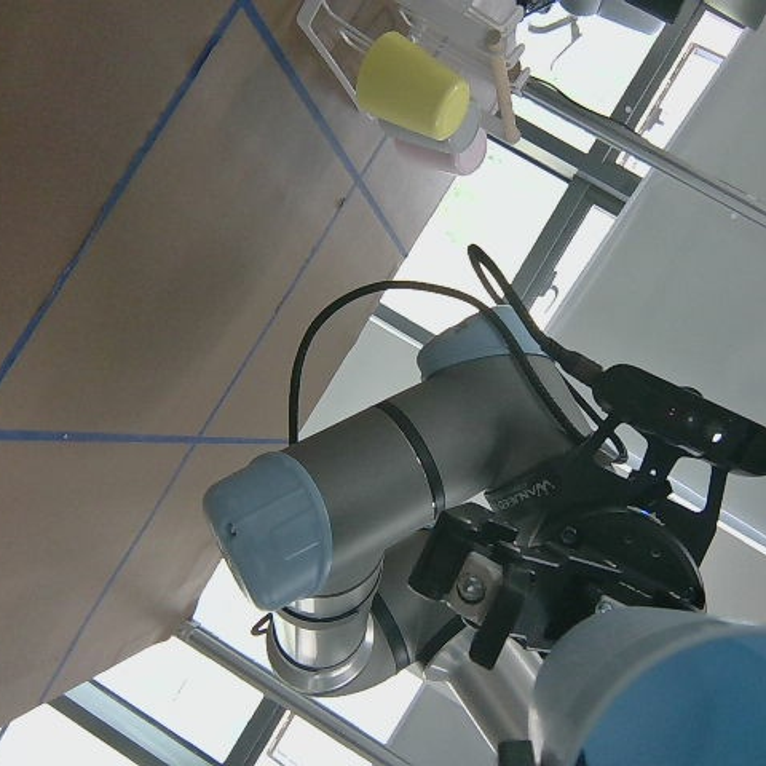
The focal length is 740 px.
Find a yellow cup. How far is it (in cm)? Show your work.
Position in the image: (407, 88)
Edges: (362, 62), (465, 114)
Span in pixels = sqrt((465 - 362)^2 + (114 - 62)^2) = 115 px
Real span: about 10.1 cm
Distance = focal length * real span / span in pixels = 740 * 10.1 / 115 = 65.0 cm
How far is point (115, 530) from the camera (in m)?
0.876
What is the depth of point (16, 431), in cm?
61.1
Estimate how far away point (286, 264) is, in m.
0.914
